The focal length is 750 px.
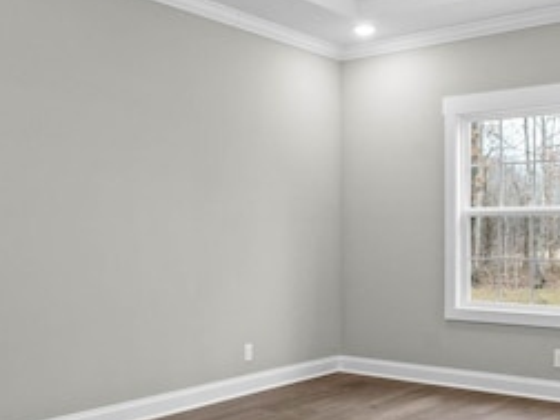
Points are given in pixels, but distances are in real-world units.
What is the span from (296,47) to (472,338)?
102 inches

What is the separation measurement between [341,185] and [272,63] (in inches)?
48.2

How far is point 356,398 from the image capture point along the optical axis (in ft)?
16.9

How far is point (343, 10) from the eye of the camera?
5317 millimetres

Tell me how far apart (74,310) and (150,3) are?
6.40 feet

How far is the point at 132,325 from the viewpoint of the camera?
457 centimetres

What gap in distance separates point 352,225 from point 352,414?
189 cm

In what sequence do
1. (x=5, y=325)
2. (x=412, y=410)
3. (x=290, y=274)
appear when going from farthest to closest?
(x=290, y=274)
(x=412, y=410)
(x=5, y=325)

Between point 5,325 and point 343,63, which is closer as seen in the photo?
point 5,325

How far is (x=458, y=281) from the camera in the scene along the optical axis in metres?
5.57

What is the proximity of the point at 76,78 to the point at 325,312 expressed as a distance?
110 inches

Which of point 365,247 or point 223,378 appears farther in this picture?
point 365,247

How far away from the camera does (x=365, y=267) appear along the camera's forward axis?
6109 millimetres

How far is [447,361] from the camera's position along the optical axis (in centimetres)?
560

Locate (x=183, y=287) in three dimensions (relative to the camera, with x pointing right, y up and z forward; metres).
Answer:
(-0.62, -0.51, 4.90)

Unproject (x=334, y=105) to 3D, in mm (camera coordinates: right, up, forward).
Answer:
(459, 863, 6240)

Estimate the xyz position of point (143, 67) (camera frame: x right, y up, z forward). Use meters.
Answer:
(-0.84, 0.88, 4.71)

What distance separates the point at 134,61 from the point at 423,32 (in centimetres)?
232

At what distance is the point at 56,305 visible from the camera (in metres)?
4.18

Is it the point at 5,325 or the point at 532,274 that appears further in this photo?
the point at 532,274

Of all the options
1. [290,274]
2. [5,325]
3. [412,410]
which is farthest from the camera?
[290,274]

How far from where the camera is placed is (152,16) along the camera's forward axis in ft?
15.7

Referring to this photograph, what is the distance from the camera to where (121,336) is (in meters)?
4.51
